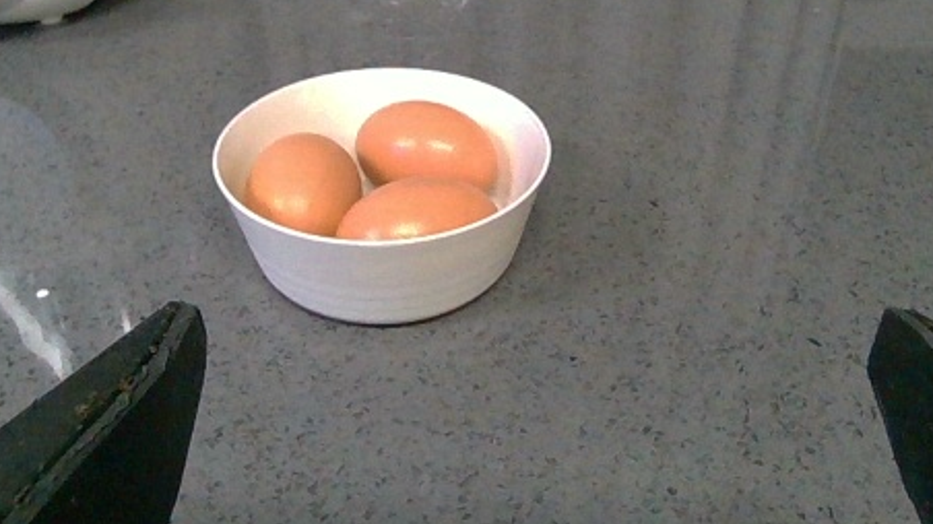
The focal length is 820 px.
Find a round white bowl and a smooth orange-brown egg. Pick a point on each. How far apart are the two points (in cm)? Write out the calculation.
Round white bowl: at (422, 279), depth ~ 25.8 cm
Smooth orange-brown egg: at (411, 207), depth ~ 26.5 cm
Gap across the image ~ 2.2 cm
Depth gap = 26.5 - 25.8 = 0.7 cm
Straight-line distance = sqrt(gap across the image**2 + depth gap**2) = sqrt(2.2**2 + 0.7**2) = 2.3 cm
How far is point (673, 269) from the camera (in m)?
0.308
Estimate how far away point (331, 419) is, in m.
0.245
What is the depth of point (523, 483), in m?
0.226
